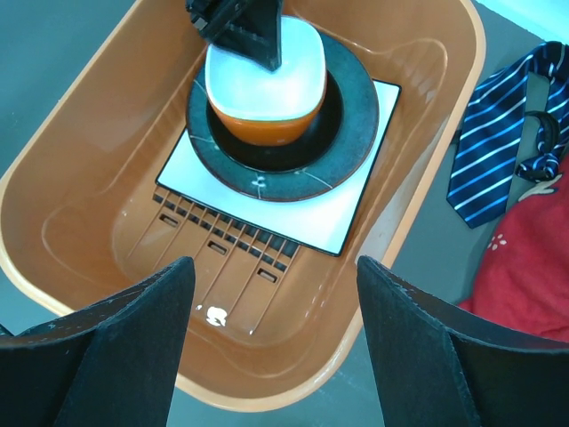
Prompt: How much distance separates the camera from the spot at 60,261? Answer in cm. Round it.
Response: 29 cm

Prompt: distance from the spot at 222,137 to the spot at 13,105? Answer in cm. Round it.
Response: 29 cm

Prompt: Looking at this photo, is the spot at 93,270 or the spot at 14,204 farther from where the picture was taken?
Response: the spot at 93,270

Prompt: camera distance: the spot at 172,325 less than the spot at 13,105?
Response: yes

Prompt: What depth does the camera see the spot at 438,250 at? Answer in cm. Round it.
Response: 41 cm

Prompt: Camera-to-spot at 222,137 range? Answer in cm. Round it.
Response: 38 cm

